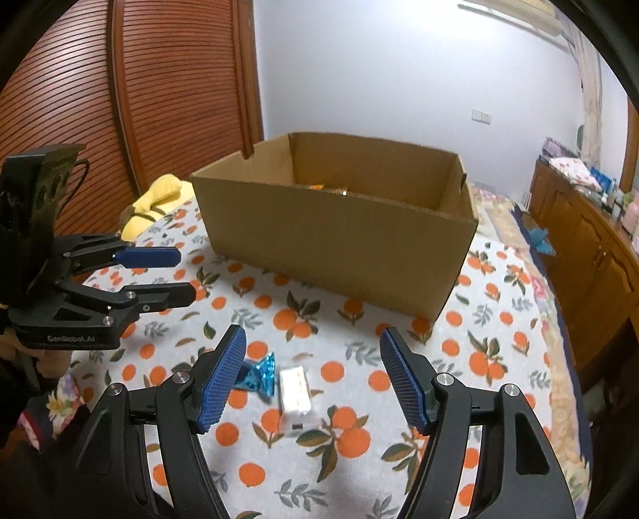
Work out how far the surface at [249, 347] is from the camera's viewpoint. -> It's roughly 0.219 metres from the lens.
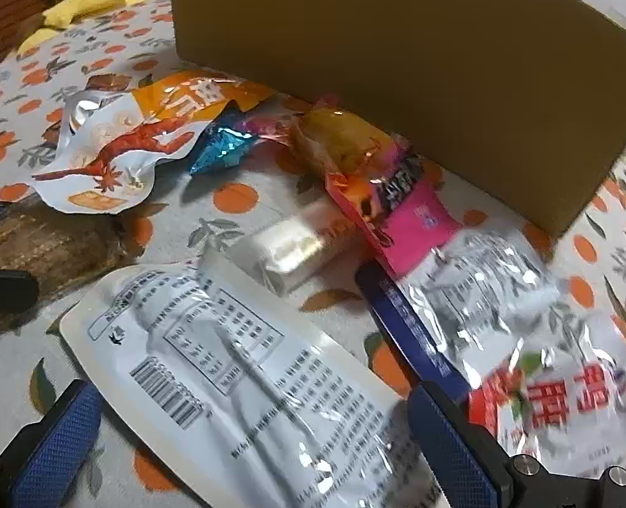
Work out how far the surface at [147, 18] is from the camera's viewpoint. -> It's roughly 0.341 metres from the lens.
